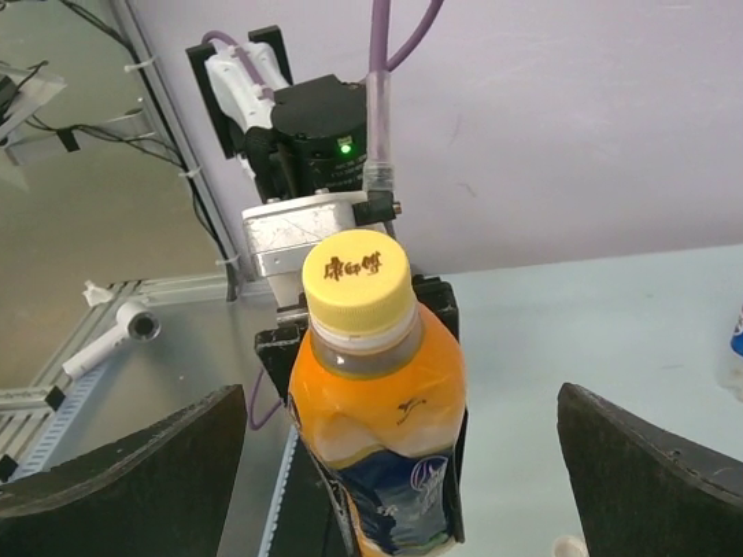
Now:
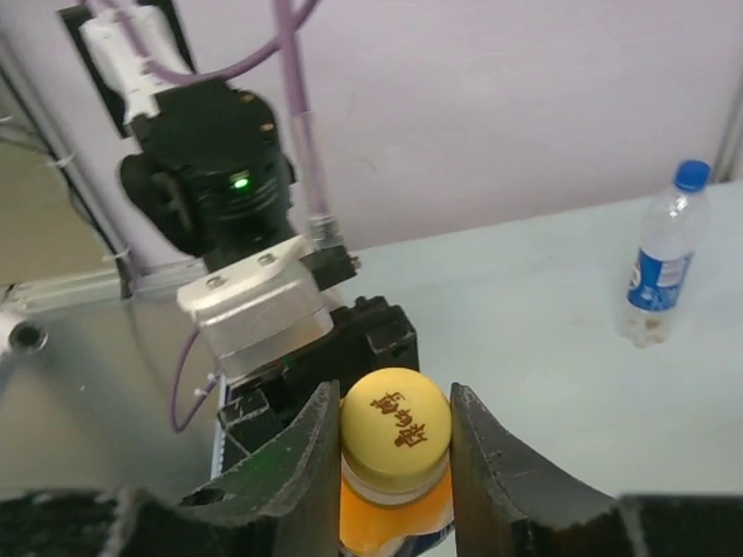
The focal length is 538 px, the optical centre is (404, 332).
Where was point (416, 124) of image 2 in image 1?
[519, 152]
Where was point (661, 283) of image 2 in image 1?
out of view
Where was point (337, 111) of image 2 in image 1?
[442, 137]
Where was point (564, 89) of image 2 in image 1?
[680, 122]
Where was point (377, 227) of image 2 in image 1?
[472, 252]
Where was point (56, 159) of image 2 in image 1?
[186, 171]
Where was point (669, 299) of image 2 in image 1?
out of view
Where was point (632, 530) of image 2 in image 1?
on the gripper
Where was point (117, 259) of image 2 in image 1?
[227, 264]
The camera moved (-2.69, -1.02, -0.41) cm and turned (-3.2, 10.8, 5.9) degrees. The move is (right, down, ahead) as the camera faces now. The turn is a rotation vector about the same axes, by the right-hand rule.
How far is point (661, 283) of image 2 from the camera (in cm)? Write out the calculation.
Match in image 1: out of view, so can't triangulate
Estimated depth: about 58.8 cm
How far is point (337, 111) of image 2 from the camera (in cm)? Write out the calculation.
Match in image 1: (442, 137)
Lens distortion: small
With the camera's turn undone = (442, 137) rotated by (3.2, -10.8, -5.9) degrees = (318, 103)
Shift in x = 318 - 337 = -19 px
Pixels from centre = 318 - 404 = -86 px
Depth = (focal length * move right - pixels from centre * move ahead) / shift = (538 * (-2.69) - (-86) * (-0.41)) / (-19) = (-1447.22 - 35.26) / (-19) = -1482.48 / (-19) = 78.0 cm
